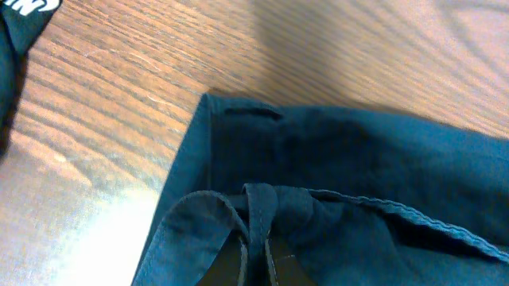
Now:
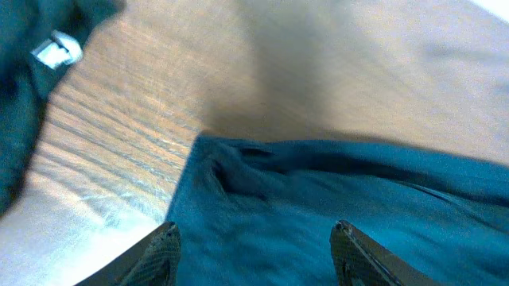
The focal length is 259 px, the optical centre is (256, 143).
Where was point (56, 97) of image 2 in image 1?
[34, 50]
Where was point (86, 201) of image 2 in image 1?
[71, 162]
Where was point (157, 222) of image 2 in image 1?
[147, 186]
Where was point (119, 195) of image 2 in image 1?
[106, 157]
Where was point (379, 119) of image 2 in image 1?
[393, 78]
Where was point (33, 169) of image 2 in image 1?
[14, 128]
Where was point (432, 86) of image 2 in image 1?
[456, 41]
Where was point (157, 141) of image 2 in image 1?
[146, 99]
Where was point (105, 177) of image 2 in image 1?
[91, 138]
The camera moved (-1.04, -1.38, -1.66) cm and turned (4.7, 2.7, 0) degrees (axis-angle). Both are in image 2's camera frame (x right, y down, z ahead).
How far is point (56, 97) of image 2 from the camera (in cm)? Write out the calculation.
Same point in image 1: (34, 50)
Lens distortion: small
Without the rotation = (34, 50) rotated by (-4.7, -2.7, 0) degrees = (18, 70)
Disparity in x = 18 - 56 = -38 px
Pixels from centre = 18 - 256 = -238 px
Depth = (focal length · move right - pixels from centre · move ahead) / disparity = (259 · (-1.04) - (-238) · (-1.66)) / (-38) = (-269.36 - 395.08) / (-38) = -664.44 / (-38) = 17.5 cm
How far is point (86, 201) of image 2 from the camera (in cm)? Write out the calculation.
Same point in image 1: (71, 162)
Lens distortion: small
Without the rotation = (71, 162) rotated by (-4.7, -2.7, 0) degrees = (50, 185)
Disparity in x = 50 - 86 = -36 px
Pixels from centre = 50 - 256 = -206 px
Depth = (focal length · move right - pixels from centre · move ahead) / disparity = (259 · (-1.04) - (-206) · (-1.66)) / (-36) = (-269.36 - 341.96) / (-36) = -611.32 / (-36) = 17.0 cm
